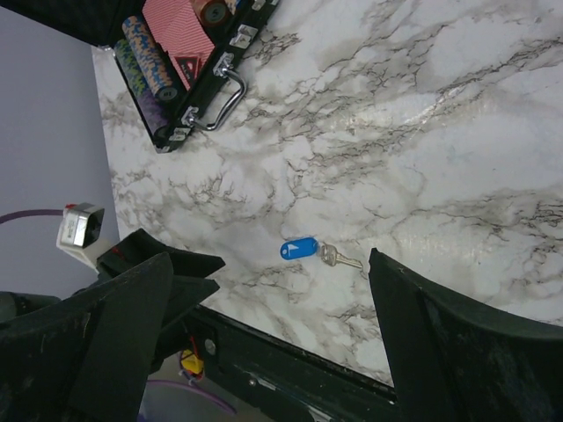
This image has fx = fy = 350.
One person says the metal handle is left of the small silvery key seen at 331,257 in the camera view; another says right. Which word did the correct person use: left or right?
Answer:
left
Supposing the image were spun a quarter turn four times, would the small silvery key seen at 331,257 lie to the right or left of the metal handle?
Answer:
right
